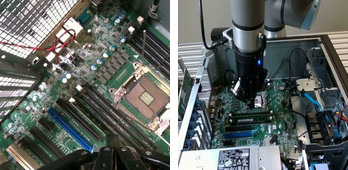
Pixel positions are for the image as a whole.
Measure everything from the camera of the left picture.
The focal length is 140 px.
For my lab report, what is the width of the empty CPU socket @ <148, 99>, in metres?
~0.066 metres
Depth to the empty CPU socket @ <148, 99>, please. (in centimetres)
~21.7 centimetres
